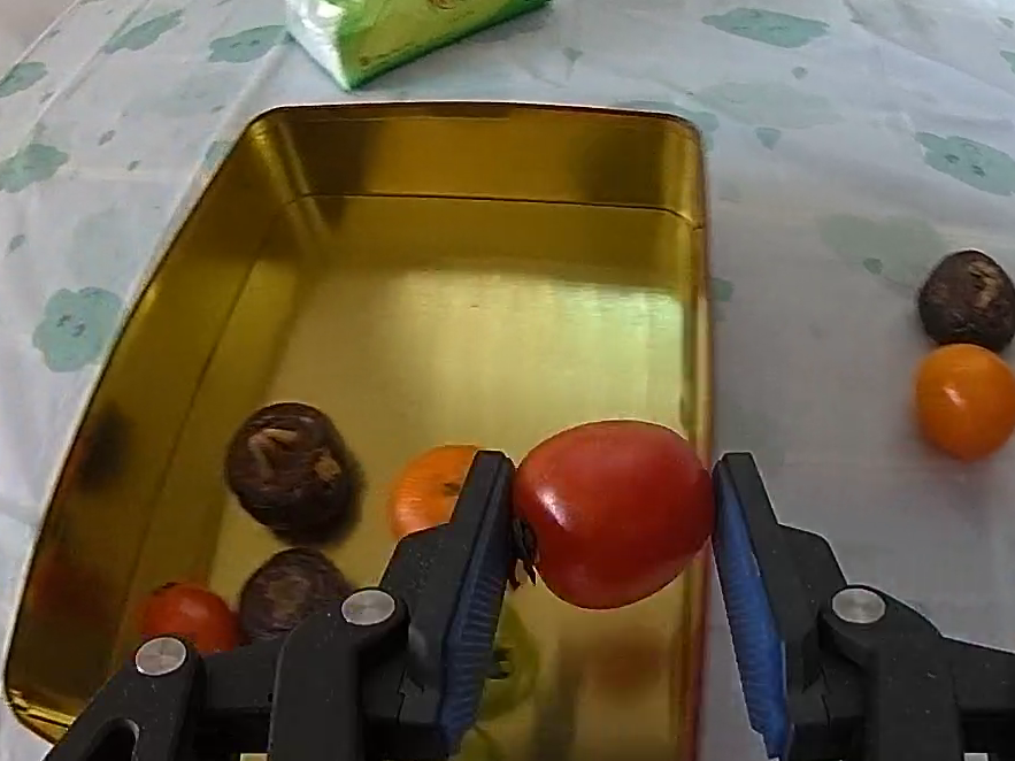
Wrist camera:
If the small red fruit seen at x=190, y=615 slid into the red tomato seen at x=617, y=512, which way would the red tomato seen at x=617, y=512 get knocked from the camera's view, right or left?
right

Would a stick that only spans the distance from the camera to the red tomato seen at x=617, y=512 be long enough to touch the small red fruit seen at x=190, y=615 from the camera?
no

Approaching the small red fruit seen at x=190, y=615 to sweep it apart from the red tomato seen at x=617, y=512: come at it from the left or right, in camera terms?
right

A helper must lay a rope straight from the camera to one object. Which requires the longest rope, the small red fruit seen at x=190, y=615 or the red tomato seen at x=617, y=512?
the small red fruit

